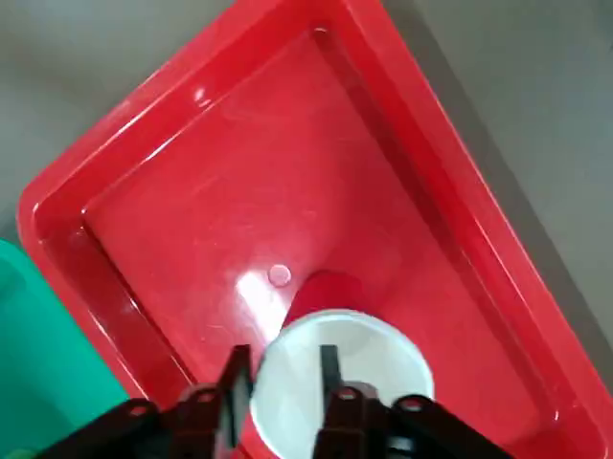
The Euclidean distance from the gripper fingertips to the red cup seen at (383, 359) is 1.7 inches.
Reaching the red tray seen at (238, 190) means the fingers travel 1.4 inches left, 2.8 inches up and 3.4 inches forward.
